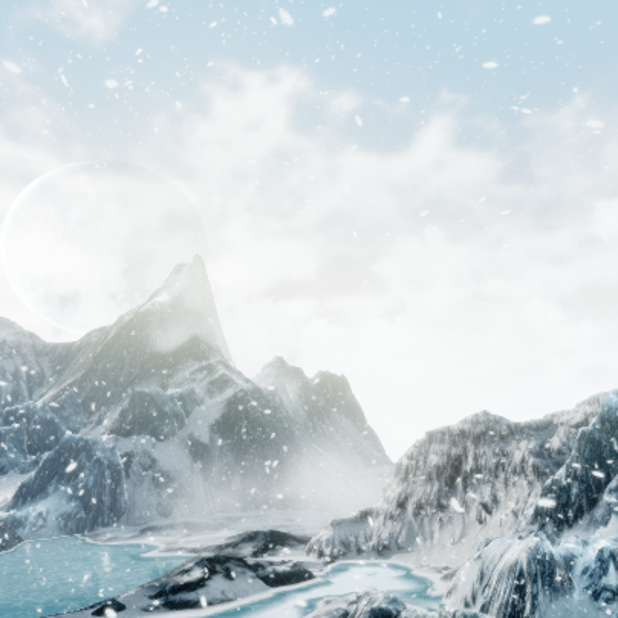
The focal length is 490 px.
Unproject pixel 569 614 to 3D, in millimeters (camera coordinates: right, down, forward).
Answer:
(5213, 6129, 10216)

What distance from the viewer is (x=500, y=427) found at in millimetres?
21057

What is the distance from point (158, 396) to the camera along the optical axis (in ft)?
142

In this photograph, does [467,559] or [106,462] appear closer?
[467,559]

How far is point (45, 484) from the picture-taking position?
105 ft

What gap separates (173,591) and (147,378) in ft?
150

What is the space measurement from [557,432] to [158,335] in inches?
2011

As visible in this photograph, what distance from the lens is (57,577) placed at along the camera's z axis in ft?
59.3

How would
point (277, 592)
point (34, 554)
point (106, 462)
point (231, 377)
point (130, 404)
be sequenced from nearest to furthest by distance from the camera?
point (277, 592) → point (34, 554) → point (106, 462) → point (130, 404) → point (231, 377)

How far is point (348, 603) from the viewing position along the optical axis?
455 inches

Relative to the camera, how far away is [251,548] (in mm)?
19878

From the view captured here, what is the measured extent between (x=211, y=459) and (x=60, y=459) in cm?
1088

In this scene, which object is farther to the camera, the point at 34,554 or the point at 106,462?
the point at 106,462

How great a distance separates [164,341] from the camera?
61.3m

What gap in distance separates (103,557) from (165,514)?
11.2 metres

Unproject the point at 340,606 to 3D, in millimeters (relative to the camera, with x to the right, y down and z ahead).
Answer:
(693, 6787, 11484)

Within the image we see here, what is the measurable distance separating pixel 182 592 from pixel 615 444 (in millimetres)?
13500

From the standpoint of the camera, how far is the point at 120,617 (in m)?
11.3

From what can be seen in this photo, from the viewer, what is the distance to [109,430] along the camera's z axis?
1604 inches

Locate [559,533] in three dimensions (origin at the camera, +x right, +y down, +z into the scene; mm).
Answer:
(6964, 6275, 14122)

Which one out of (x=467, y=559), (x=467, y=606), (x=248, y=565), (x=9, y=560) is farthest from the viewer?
(x=9, y=560)

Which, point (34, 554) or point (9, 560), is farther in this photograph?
point (34, 554)

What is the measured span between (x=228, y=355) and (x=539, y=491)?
56586 mm
